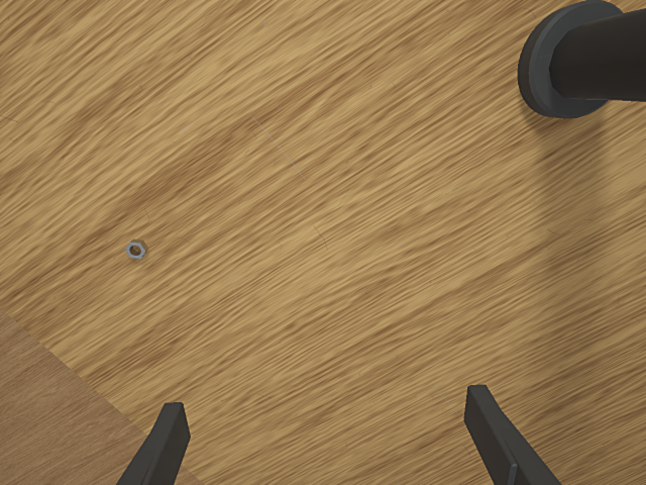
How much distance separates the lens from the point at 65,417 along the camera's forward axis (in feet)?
3.966

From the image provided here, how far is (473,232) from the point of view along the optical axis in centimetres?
37.9

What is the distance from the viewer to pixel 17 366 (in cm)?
112.6

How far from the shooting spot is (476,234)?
0.380 meters

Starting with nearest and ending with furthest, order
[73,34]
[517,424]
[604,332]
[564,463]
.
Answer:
[73,34] < [604,332] < [517,424] < [564,463]

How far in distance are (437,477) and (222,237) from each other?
1.429ft

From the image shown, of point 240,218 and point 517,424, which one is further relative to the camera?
point 517,424

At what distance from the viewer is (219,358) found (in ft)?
1.343

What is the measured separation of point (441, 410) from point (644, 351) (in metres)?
0.256

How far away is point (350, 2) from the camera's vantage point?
0.977 ft

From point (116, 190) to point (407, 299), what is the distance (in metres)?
0.305

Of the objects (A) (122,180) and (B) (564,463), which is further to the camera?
(B) (564,463)

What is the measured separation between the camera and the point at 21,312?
37.2 cm

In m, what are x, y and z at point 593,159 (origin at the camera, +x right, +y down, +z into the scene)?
(0.262, -0.081, 0.361)

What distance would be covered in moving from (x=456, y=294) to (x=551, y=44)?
0.796 feet

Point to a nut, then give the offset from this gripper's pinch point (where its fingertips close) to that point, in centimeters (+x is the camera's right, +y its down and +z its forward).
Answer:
(136, 254), offset (-17.9, -5.6, 20.7)

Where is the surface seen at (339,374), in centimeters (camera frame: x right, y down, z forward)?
(1.9, 15.2, 43.0)

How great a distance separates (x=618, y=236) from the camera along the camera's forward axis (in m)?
0.394
